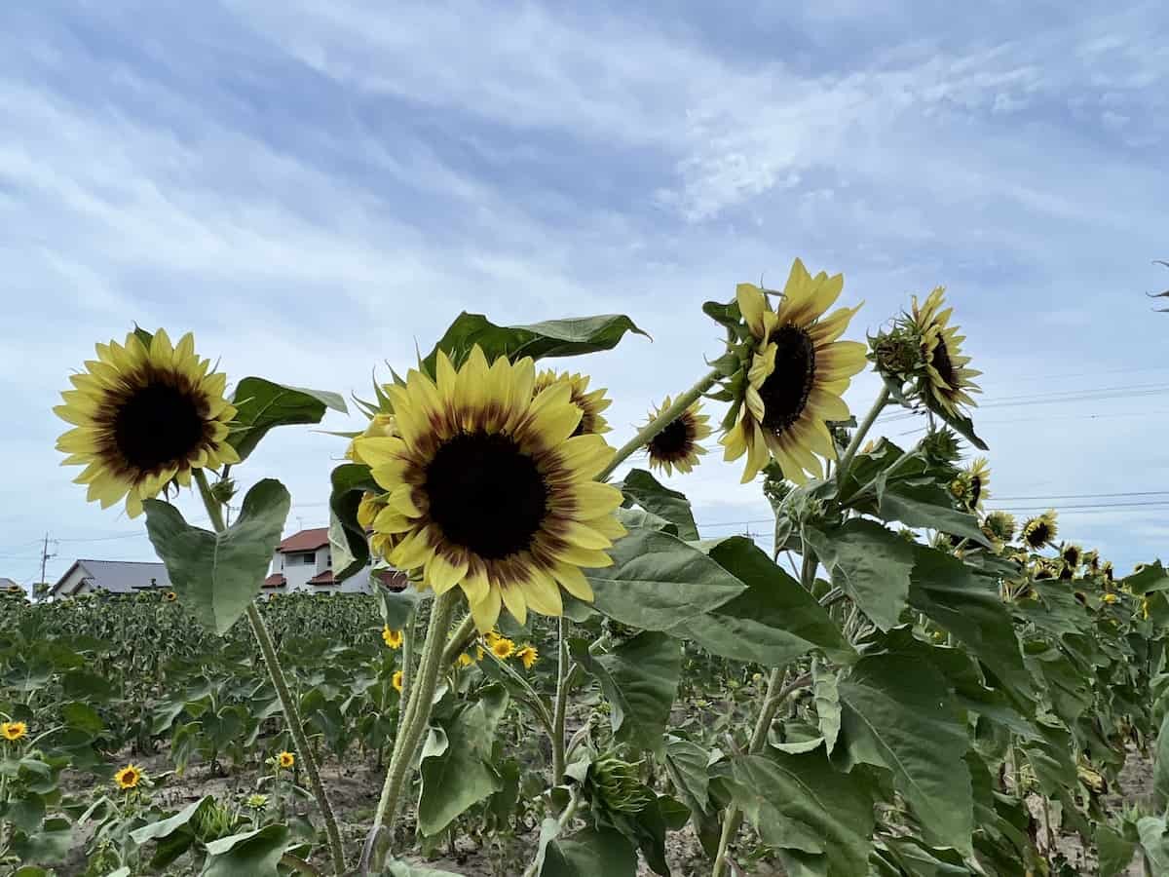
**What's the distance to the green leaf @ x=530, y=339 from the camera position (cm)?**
75.4

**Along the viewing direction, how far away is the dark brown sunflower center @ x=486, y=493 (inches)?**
29.7

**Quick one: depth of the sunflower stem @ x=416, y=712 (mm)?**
730

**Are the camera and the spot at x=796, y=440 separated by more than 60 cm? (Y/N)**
Y

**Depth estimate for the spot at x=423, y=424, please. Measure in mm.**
711

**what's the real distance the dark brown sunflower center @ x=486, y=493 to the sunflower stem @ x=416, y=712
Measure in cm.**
14.7

